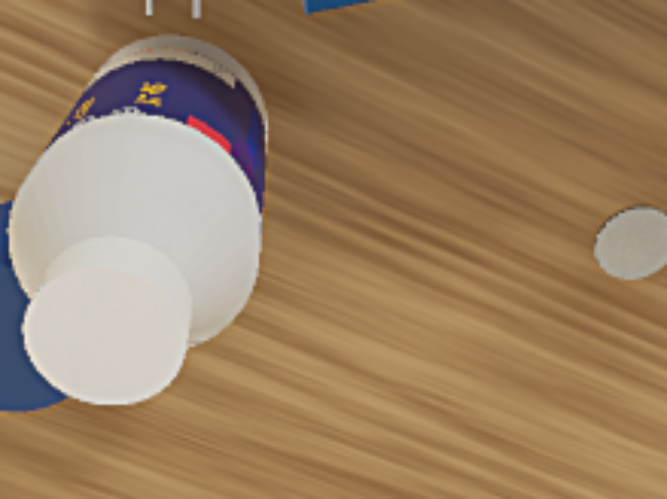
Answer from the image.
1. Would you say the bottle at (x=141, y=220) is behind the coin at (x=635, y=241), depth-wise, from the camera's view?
no
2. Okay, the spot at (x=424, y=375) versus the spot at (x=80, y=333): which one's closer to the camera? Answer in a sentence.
The nearer to the camera, of the spot at (x=424, y=375) and the spot at (x=80, y=333), is the spot at (x=80, y=333).
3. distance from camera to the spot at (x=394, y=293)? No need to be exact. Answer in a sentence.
Looking through the camera, the spot at (x=394, y=293) is about 304 millimetres away.
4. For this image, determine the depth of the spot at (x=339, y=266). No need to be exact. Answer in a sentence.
Looking through the camera, the spot at (x=339, y=266) is about 298 millimetres away.
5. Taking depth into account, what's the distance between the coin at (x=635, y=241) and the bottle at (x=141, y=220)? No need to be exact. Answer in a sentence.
The Euclidean distance from the coin at (x=635, y=241) to the bottle at (x=141, y=220) measures 178 millimetres.
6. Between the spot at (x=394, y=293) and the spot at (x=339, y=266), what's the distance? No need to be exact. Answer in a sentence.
The spot at (x=394, y=293) and the spot at (x=339, y=266) are 21 millimetres apart.
